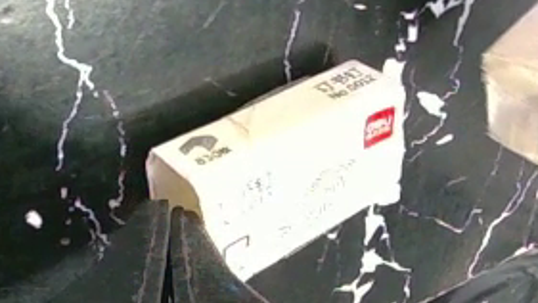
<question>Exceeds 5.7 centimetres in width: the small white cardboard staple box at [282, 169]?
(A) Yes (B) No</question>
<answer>(B) No</answer>
